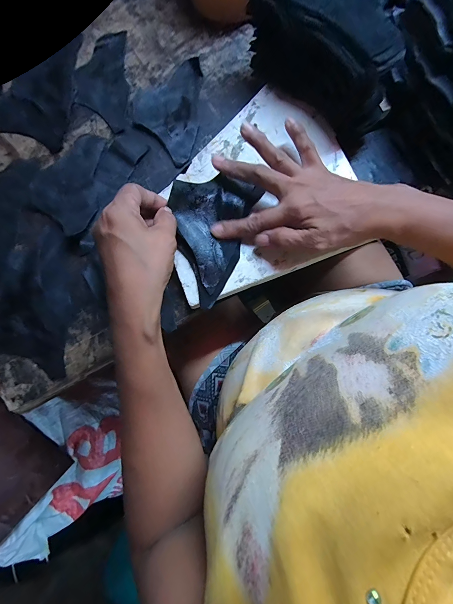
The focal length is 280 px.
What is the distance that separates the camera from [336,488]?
125mm

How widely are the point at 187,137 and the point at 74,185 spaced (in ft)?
0.476

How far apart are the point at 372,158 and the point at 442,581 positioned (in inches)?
14.72

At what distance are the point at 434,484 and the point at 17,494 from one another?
67.0 cm

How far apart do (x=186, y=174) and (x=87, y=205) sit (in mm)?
120

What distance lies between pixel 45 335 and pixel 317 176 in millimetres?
326

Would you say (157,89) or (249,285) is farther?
(157,89)

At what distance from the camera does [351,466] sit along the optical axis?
12.9cm

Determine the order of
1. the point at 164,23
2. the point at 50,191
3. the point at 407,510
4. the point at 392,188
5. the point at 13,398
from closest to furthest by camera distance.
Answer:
the point at 407,510, the point at 392,188, the point at 13,398, the point at 50,191, the point at 164,23

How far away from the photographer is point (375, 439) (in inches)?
5.27

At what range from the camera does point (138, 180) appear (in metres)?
0.333

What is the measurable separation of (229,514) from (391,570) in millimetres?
77

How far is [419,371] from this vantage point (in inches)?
5.47

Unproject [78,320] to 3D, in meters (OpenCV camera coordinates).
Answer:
(-0.161, 0.020, 0.304)

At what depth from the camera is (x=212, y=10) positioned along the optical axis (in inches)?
14.19

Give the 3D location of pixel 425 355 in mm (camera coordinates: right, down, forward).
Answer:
(101, 27, 141)

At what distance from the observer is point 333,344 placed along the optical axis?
0.187m

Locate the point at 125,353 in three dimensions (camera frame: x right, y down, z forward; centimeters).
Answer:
(-8.1, 4.1, 22.2)

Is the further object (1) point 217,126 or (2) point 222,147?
(1) point 217,126

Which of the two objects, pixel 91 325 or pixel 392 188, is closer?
pixel 392 188

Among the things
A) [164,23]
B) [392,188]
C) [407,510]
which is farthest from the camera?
[164,23]

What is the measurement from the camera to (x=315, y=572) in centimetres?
11.6

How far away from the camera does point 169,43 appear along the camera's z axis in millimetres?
369
